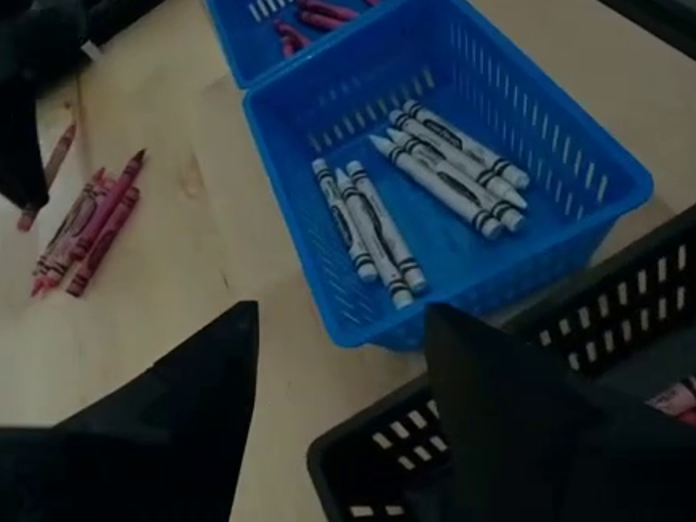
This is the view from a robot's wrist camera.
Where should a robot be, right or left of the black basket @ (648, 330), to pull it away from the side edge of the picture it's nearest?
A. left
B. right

A

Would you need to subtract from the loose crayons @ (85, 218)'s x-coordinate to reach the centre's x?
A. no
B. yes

A

